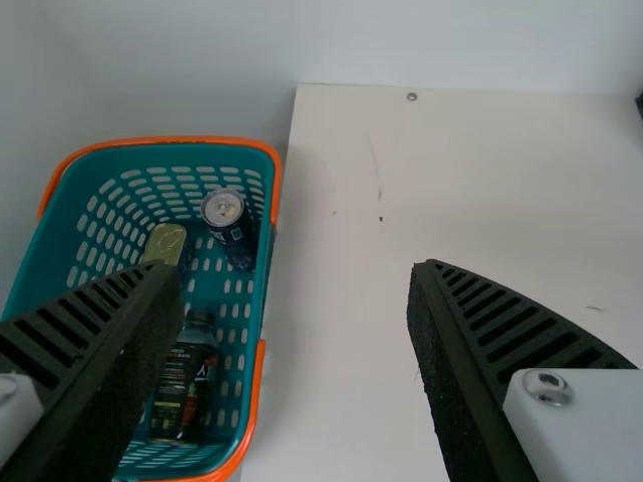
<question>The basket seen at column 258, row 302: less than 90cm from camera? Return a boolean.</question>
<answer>true</answer>
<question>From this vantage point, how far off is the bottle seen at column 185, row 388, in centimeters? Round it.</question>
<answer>48cm</answer>
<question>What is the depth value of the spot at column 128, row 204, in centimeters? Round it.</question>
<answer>57cm</answer>
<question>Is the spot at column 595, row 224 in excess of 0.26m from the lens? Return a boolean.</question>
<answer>true</answer>
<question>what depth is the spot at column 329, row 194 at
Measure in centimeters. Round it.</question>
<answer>51cm</answer>
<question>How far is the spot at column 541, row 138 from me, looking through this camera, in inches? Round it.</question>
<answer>21in</answer>
